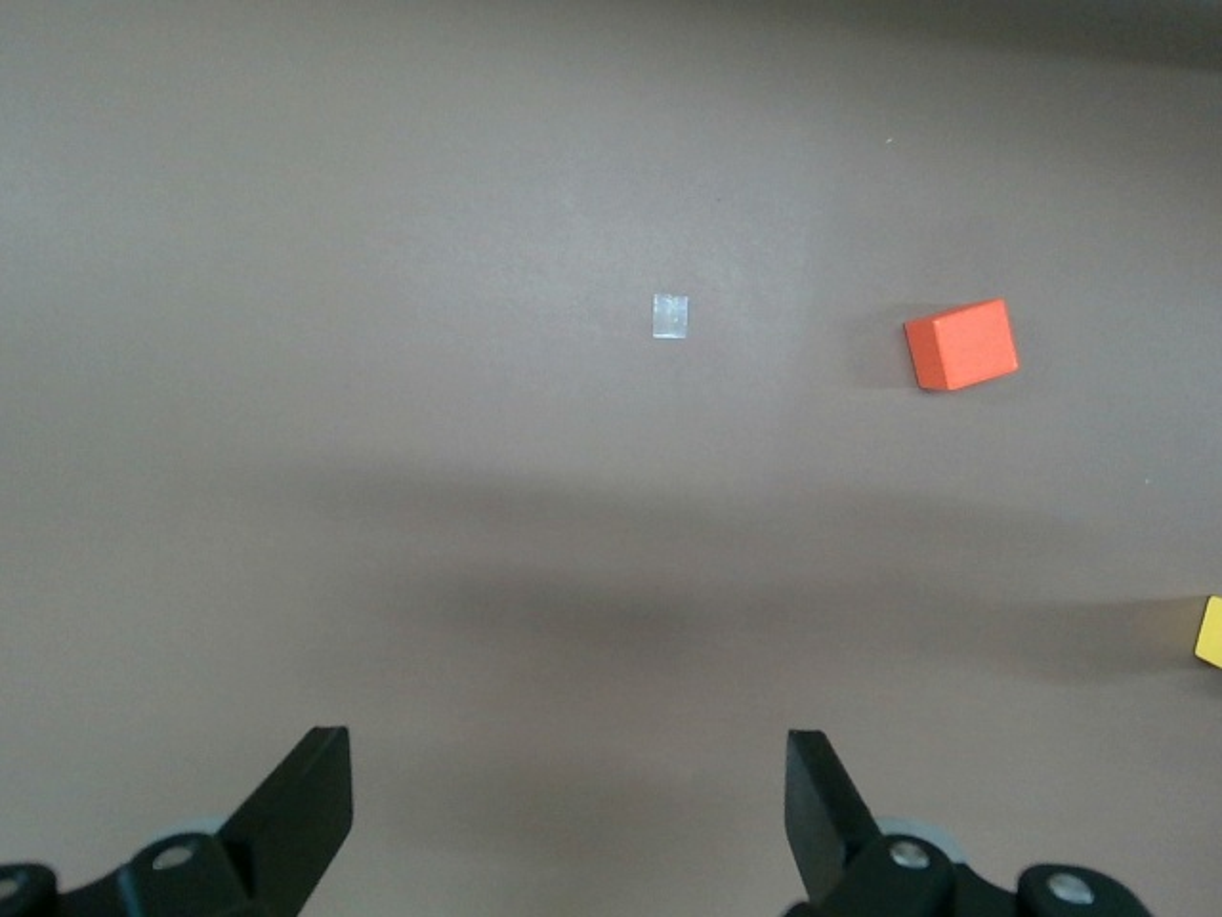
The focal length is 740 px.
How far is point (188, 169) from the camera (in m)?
0.502
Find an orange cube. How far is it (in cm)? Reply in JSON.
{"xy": [961, 344], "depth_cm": 48.4}
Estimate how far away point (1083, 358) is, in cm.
53.6
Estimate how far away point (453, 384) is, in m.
0.528
